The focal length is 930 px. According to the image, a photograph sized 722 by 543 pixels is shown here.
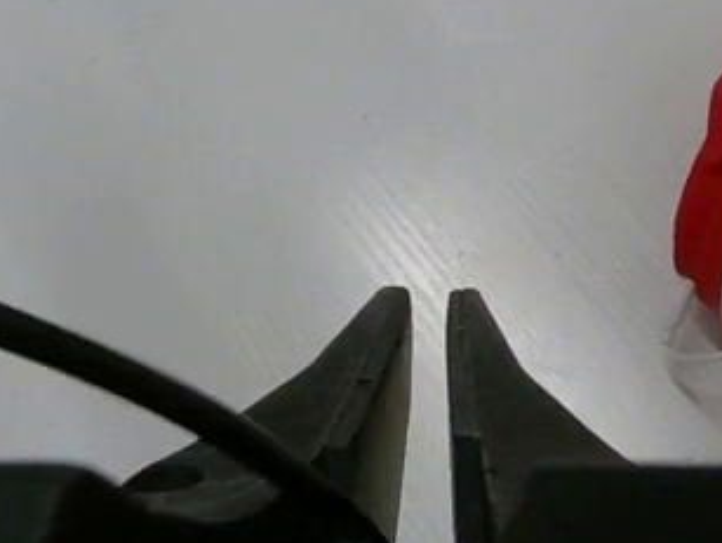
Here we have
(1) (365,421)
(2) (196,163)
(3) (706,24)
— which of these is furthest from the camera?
(2) (196,163)

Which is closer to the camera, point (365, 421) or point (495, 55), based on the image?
point (365, 421)

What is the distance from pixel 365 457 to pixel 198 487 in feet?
0.11

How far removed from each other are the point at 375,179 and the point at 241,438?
30.5 centimetres

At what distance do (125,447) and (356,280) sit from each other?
0.11m

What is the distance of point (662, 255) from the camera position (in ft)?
1.12

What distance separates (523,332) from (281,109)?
0.15 m

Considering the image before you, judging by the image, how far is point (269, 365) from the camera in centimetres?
37.2

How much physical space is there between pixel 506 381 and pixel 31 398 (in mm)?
335

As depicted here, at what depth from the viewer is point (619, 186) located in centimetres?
35.4

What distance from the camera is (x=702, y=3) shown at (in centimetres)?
37.1

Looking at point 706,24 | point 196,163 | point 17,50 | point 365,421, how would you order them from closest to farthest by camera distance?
1. point 365,421
2. point 706,24
3. point 196,163
4. point 17,50

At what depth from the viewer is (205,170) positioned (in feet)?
1.36

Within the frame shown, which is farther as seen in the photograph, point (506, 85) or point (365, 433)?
point (506, 85)

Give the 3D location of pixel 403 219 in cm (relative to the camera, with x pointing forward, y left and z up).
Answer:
(37.7, -1.8, 2.1)

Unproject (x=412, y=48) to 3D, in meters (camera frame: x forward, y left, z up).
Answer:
(0.405, -0.023, 0.100)

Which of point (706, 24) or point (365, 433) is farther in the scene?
point (706, 24)

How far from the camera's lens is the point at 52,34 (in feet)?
1.54

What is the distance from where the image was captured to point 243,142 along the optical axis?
0.41 meters

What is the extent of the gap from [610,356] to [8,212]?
277 mm

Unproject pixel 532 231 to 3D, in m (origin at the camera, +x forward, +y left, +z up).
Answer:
(0.359, -0.068, 0.016)

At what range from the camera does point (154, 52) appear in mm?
446

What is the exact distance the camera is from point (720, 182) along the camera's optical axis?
27.7 cm
